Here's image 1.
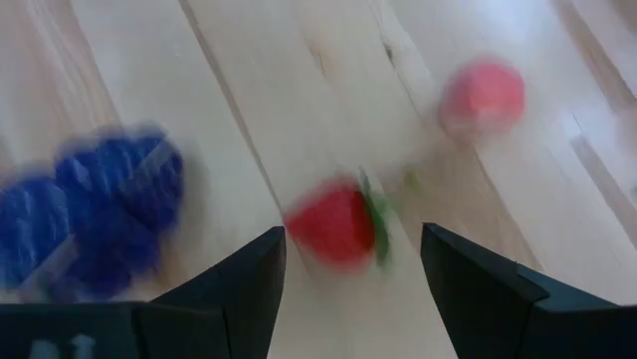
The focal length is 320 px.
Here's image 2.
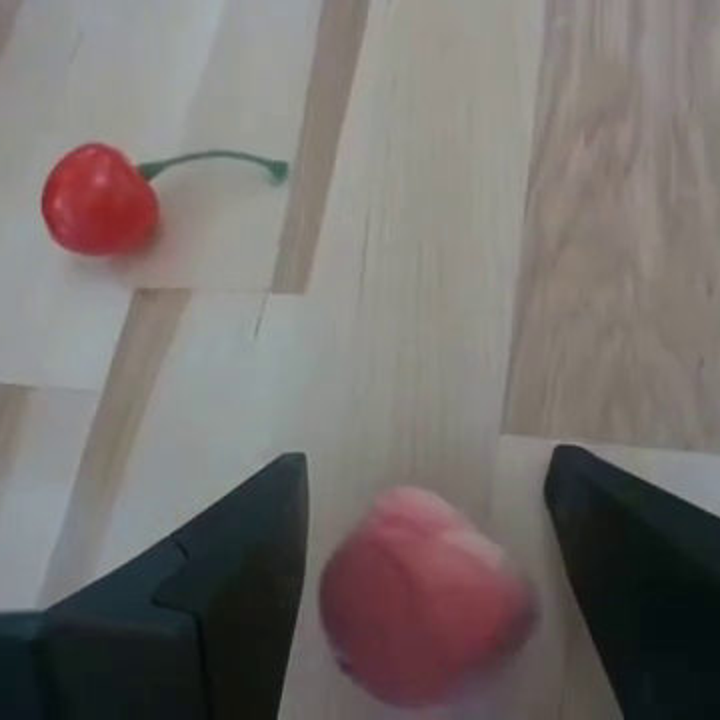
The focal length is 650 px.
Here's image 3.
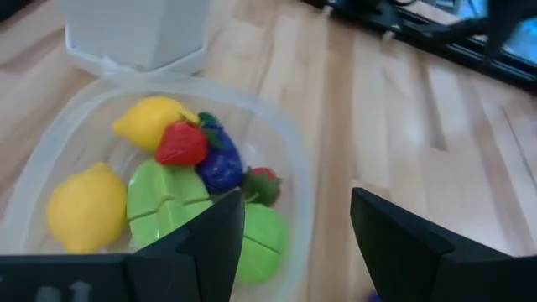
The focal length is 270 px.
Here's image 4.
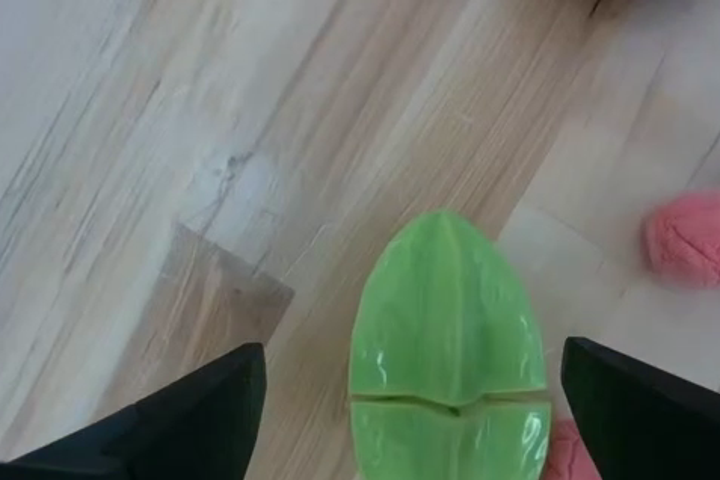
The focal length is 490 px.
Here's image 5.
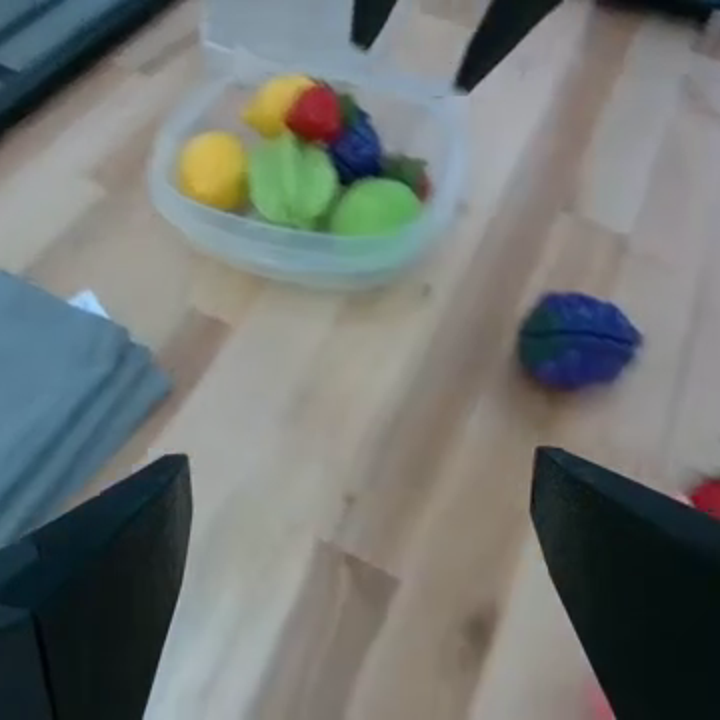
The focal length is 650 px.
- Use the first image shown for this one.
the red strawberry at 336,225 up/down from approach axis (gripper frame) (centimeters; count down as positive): -0.1
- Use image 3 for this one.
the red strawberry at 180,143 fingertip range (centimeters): 9.5
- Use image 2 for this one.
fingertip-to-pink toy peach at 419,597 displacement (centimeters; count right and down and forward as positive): -0.4, 0.3, -2.7
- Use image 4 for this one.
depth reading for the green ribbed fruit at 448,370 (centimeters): 11.1
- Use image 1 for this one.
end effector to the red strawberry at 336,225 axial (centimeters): 0.8
